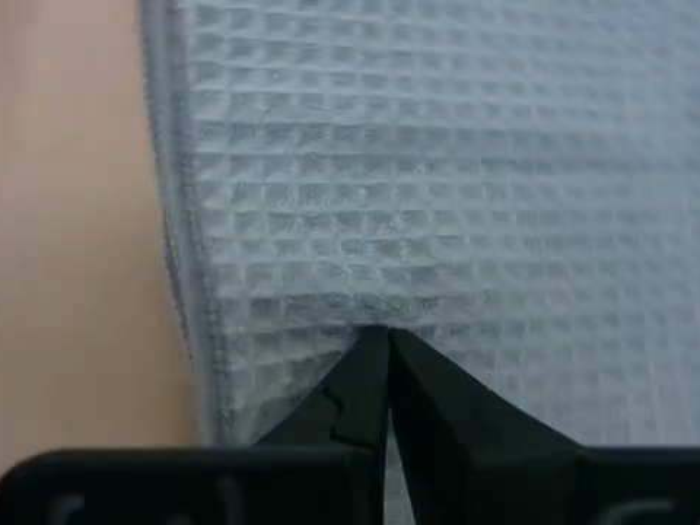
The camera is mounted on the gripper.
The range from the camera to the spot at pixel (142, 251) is 9 cm.
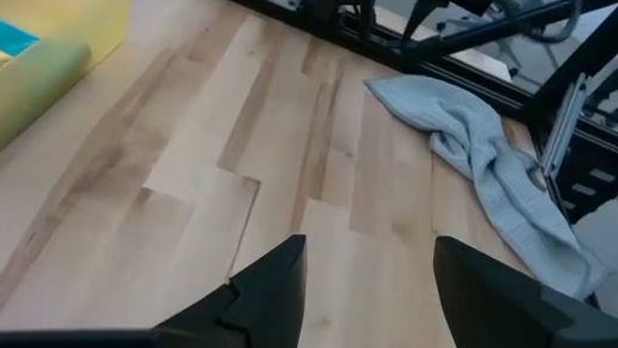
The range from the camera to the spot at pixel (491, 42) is 50 cm.
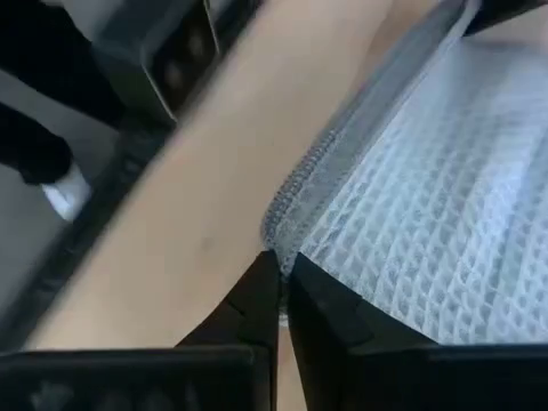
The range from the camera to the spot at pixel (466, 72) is 19 cm.
